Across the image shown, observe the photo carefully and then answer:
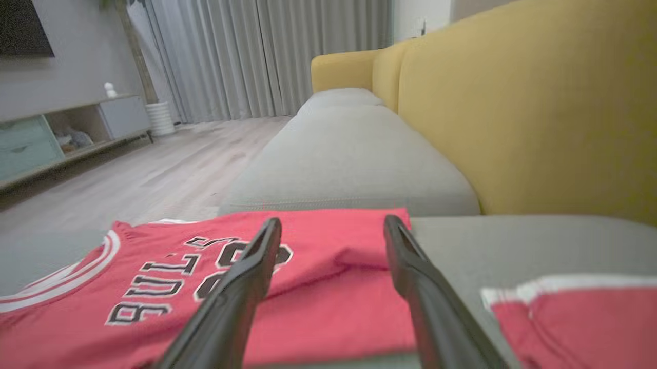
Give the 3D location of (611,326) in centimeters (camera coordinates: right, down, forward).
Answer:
(18.5, 8.0, 15.6)

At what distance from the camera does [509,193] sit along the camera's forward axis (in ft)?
1.543

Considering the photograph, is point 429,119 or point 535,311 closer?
point 535,311

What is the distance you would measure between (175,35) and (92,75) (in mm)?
1211

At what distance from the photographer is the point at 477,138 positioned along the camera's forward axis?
552mm

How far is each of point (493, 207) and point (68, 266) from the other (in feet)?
2.255

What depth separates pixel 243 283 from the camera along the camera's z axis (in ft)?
0.251

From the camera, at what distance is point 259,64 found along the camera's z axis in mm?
3190

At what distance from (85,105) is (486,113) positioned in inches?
111.56

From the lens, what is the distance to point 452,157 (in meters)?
0.678

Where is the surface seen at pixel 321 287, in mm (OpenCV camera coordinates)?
(-7, 75, 231)

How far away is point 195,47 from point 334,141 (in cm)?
340.2

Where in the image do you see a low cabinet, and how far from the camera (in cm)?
[118,117], 218.7 cm

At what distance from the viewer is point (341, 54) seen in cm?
248.3

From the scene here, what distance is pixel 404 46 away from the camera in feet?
4.406

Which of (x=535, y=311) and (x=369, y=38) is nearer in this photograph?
(x=535, y=311)

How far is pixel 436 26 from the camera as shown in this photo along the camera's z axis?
1.585 metres

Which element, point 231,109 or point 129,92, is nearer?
point 129,92
